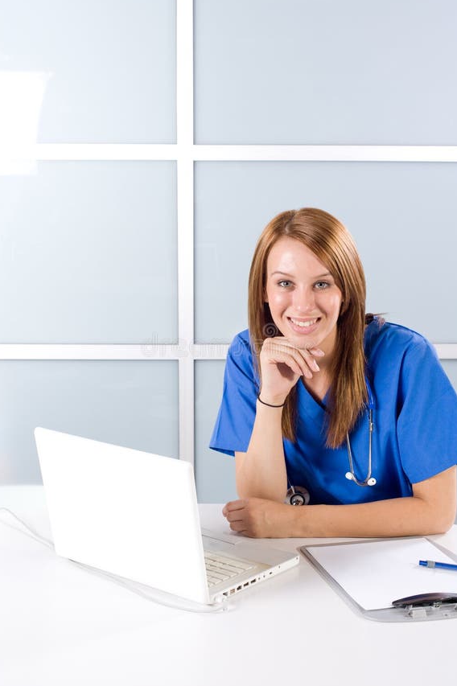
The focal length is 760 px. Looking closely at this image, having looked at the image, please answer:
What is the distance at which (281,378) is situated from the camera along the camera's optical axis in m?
1.53

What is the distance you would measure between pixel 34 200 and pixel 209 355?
86cm

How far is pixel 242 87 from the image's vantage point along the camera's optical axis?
2.77 meters

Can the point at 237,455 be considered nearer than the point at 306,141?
Yes

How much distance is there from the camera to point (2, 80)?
9.13 ft

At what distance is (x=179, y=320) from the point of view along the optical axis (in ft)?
9.31

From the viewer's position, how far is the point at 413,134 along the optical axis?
2.82 metres

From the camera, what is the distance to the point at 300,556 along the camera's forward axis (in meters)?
1.19

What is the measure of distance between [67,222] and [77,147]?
0.90 ft

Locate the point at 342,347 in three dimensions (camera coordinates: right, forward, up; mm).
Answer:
(239, 1601, -8)

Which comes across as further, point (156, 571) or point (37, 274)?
point (37, 274)

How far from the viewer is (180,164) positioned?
2783 mm

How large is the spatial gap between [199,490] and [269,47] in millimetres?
1653

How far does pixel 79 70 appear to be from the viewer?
2762mm

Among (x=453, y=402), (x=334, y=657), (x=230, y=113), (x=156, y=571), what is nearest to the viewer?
(x=334, y=657)

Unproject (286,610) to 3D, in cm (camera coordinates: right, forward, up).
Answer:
(7, 98, -34)

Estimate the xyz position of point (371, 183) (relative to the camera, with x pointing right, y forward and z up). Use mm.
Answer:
(530, 2830, 592)

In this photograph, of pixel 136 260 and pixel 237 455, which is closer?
pixel 237 455

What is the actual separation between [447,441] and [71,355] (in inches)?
68.4

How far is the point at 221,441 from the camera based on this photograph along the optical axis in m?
1.66

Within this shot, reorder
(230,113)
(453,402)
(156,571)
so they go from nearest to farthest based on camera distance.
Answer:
(156,571)
(453,402)
(230,113)

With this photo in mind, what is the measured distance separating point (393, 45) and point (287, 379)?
177 cm

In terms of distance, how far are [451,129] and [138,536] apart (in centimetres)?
229
